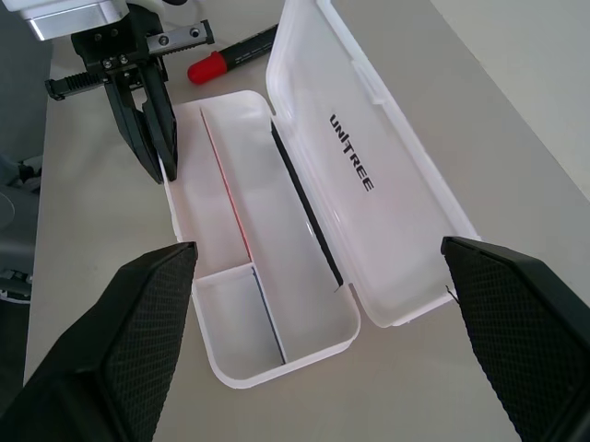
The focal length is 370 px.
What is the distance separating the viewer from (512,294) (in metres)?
0.071

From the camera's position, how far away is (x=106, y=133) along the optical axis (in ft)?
0.934

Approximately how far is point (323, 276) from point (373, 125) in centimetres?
10.0

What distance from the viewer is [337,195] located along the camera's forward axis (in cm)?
22.7

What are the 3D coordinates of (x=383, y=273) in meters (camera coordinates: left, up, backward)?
(-0.050, -0.028, -0.194)

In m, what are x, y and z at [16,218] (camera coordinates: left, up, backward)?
(0.194, 0.002, -0.254)

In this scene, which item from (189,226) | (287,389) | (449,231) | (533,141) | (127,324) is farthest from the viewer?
(533,141)

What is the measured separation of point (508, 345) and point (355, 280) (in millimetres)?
146

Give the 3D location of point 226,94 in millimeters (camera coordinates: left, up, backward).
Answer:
(55, 109, -311)

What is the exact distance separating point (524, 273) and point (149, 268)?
74 millimetres

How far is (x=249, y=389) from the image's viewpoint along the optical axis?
0.200 metres

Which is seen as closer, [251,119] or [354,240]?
[354,240]

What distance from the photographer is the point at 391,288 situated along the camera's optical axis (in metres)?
0.189

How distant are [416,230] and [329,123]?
9.0 cm

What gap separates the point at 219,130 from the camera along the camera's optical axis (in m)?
0.279

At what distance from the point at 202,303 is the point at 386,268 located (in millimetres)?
112

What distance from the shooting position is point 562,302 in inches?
2.48

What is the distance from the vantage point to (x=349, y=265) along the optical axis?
22.3 centimetres

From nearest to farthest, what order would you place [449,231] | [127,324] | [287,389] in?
1. [127,324]
2. [449,231]
3. [287,389]

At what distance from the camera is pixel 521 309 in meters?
0.069

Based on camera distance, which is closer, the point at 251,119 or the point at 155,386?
the point at 155,386

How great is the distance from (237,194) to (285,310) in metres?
0.088

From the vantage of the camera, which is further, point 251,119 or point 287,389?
point 251,119
